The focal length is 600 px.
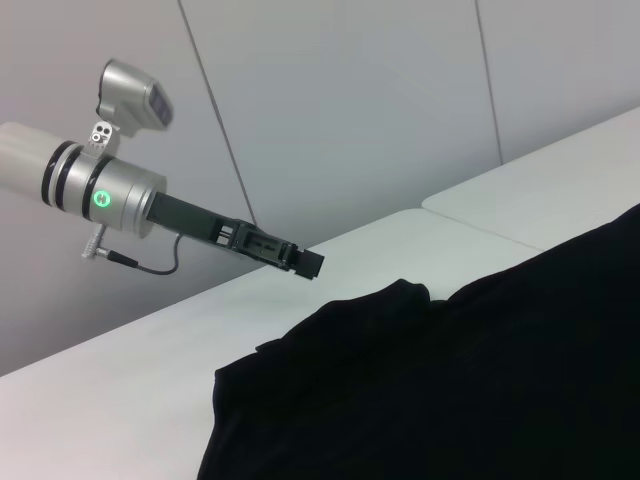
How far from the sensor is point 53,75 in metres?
0.749

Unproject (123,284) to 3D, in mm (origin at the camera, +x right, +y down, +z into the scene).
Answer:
(-278, 59, 837)

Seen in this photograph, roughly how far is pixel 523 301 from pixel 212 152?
1.559 feet

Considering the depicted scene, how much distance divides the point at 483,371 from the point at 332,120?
1.618ft

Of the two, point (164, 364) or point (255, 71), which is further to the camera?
point (255, 71)

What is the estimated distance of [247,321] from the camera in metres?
0.659

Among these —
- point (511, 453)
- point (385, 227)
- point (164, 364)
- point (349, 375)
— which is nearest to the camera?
point (511, 453)

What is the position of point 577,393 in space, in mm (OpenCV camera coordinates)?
(168, 102, 409)

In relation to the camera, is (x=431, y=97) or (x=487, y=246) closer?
(x=487, y=246)

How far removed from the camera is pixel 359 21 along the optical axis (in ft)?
2.691

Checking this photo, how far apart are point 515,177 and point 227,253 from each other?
16.43 inches

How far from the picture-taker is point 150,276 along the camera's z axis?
845 millimetres

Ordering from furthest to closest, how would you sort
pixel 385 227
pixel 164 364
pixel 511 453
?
pixel 385 227
pixel 164 364
pixel 511 453

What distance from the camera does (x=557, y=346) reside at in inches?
18.07

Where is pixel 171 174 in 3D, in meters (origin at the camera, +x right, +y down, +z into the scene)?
(-0.209, -0.091, 0.824)

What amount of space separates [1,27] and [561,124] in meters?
0.785

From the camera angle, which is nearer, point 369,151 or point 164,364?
point 164,364

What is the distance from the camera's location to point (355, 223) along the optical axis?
913 mm

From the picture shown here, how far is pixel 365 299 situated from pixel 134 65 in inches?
16.93

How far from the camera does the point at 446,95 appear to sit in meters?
0.885

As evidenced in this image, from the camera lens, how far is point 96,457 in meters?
0.506

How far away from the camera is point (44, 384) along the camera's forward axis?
0.661 m

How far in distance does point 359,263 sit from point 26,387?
1.285 ft
